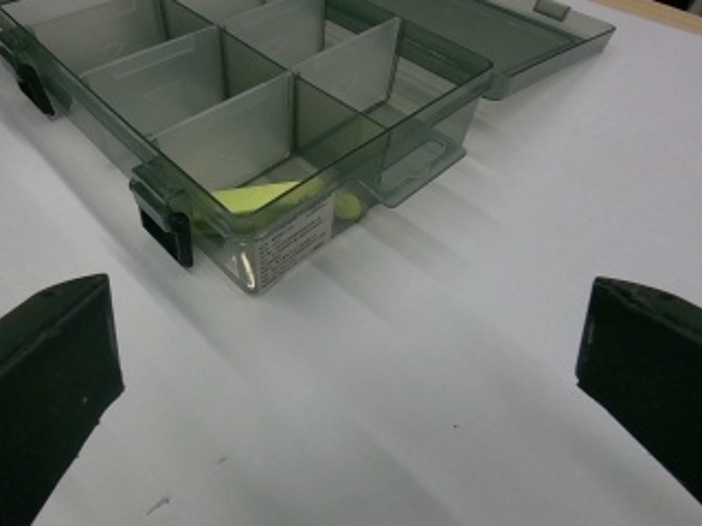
The lid at 501,27 lies at roughly 0.304 m from the camera.
The point at 578,215 and the point at 446,428 differ in depth, and the closer of them is the point at 446,428.
The point at 551,82 is at a depth of 0.269 m.
In this image, the depth of the point at 648,145 is roughly 0.240 m.
Seen from the camera, the point at 650,393 lies at a depth of 0.081 m.
The point at 389,55 and the point at 648,145 are 0.131 m apart.
